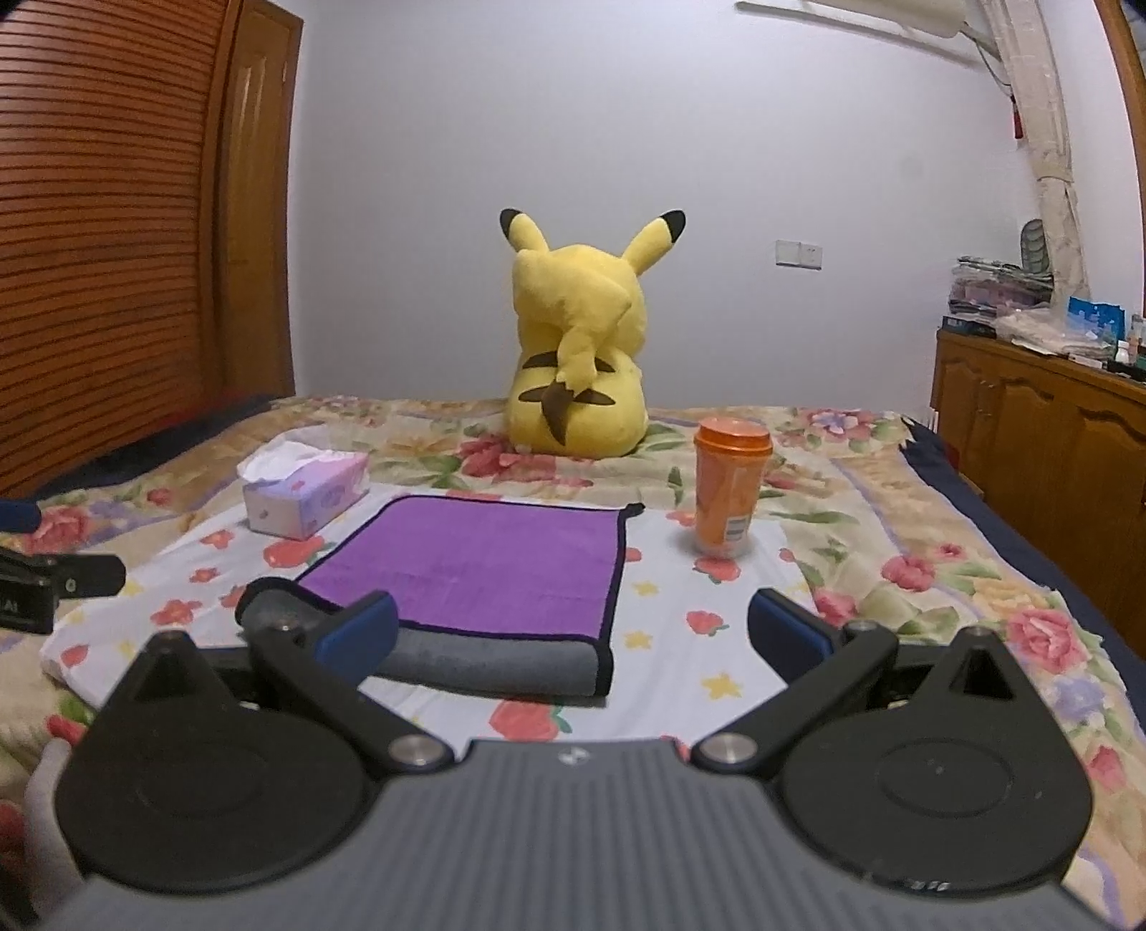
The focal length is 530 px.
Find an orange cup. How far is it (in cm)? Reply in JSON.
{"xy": [734, 450], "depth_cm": 49.0}
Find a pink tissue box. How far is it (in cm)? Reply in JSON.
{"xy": [296, 505], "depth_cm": 51.9}
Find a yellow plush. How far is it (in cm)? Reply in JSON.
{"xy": [579, 302], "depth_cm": 78.1}
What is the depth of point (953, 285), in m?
1.51
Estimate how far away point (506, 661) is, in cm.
34.8
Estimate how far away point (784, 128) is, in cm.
146.9
